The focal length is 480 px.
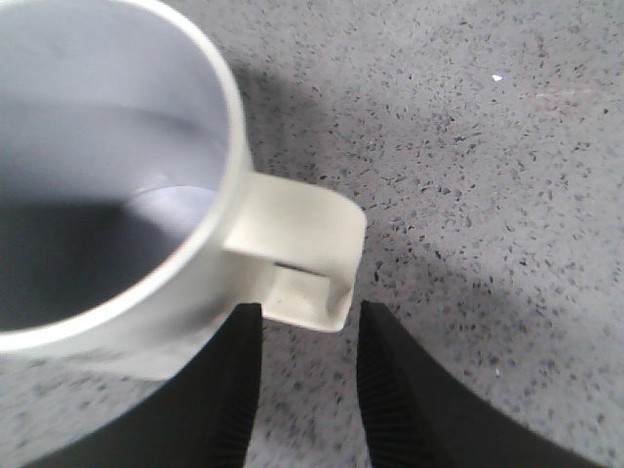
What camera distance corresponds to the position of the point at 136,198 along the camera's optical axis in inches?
7.71

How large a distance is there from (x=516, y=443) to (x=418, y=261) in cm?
12.7

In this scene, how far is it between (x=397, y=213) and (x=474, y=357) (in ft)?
0.201

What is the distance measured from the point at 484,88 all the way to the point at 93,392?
20.2cm

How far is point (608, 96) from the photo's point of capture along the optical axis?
214 mm

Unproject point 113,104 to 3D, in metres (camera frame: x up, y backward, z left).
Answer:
(0.036, -0.149, 0.060)

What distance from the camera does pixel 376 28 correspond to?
9.15 inches

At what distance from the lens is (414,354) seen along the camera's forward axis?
8.9 cm

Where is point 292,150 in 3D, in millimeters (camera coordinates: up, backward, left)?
(31, -209, 7)

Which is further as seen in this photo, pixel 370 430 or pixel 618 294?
pixel 618 294

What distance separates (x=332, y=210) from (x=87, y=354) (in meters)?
0.060

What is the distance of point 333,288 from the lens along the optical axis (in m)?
0.129

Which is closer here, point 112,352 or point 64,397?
point 112,352

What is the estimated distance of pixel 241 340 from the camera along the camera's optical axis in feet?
0.302

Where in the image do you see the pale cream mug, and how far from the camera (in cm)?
(107, 185), 18.2 cm

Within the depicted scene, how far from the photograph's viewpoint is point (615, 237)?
0.188 metres

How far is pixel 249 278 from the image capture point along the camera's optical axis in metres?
0.138

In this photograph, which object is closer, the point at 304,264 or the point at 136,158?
the point at 304,264
